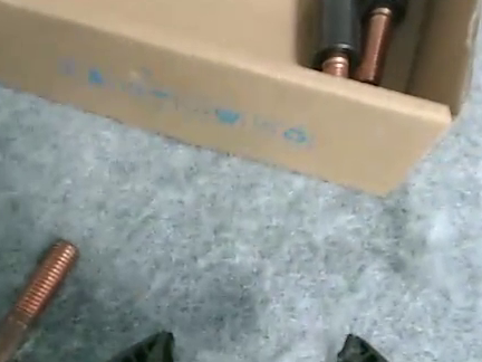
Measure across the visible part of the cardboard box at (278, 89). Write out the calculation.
True size ≈ 14.8 cm
Endpoints: (20, 89), (465, 89)
Apparent size = 465 - 20 = 445 px
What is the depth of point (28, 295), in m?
0.16
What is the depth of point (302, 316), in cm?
16.6
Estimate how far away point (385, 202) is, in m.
0.18
